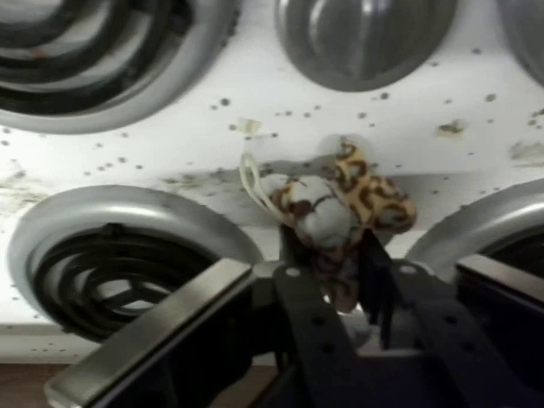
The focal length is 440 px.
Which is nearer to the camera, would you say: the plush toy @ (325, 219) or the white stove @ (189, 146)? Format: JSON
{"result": "plush toy"}
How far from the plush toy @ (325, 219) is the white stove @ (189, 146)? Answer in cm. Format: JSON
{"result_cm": 6.5}
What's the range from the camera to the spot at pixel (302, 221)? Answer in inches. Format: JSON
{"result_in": 6.1}
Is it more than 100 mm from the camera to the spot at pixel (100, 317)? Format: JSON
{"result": true}
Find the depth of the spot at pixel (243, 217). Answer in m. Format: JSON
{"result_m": 0.204}
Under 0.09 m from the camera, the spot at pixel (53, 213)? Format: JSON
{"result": false}
